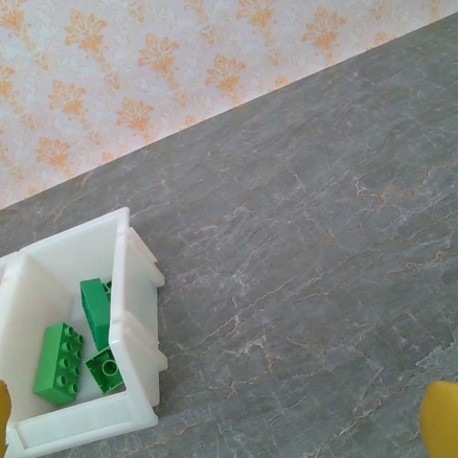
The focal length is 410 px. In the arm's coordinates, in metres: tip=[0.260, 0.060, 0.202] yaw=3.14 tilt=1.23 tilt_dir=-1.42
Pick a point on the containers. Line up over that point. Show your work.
Containers: at (133, 314)
Where the gripper would land: below the image
Error right in the image ≈ -0.126 m
Error up in the image ≈ 0.137 m
Image right, in the arm's axes = (cos(yaw), sin(yaw)) = (cos(3.14), sin(3.14)) = (-1.000, 0.002)
Image up, in the arm's axes = (-sin(yaw), cos(yaw)) = (-0.002, -1.000)
Move = error right × image right + error up × image up = -0.126 × (-1.000, 0.002) + 0.137 × (-0.002, -1.000) = (0.126, -0.137) m
Target = tip + move = (0.260, 0.060) + (0.126, -0.137) = (0.386, -0.077) m
Length of the move = √(0.126² + (-0.137)²) = 0.186 m
Lined up before moving (within 0.02 m)? 0.186 ≥ 0.02, so no
